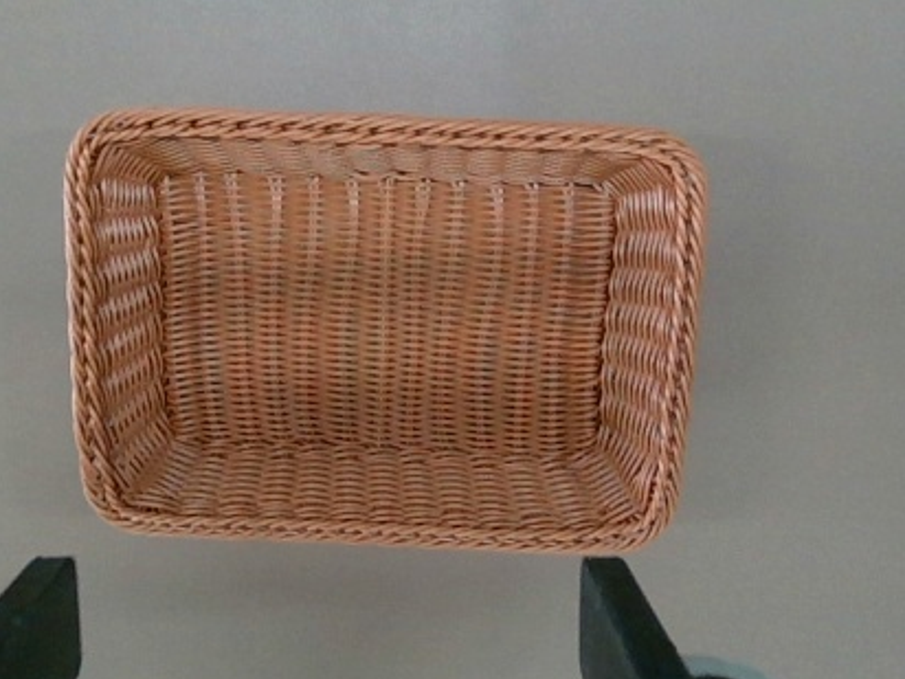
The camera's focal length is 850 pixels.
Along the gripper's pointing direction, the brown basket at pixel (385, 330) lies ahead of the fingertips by 364 millimeters.
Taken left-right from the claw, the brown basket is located 10 millimeters to the right.
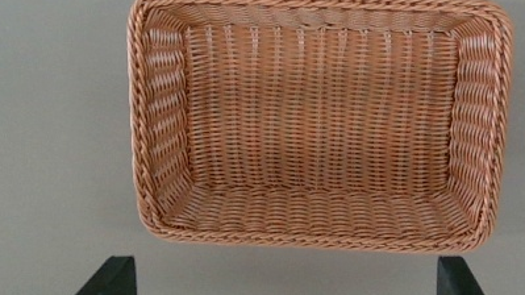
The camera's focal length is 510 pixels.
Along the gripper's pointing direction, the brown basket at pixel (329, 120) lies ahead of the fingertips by 363 millimeters.
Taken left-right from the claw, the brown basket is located 20 millimeters to the right.
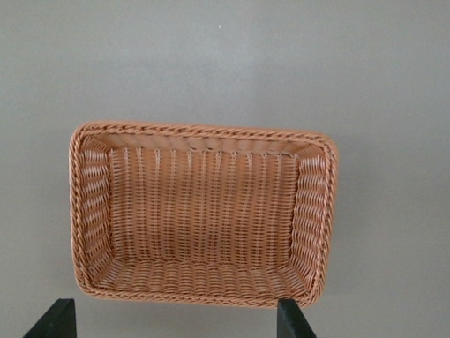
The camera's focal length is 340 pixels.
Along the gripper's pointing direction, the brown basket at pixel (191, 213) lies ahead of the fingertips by 344 millimeters.
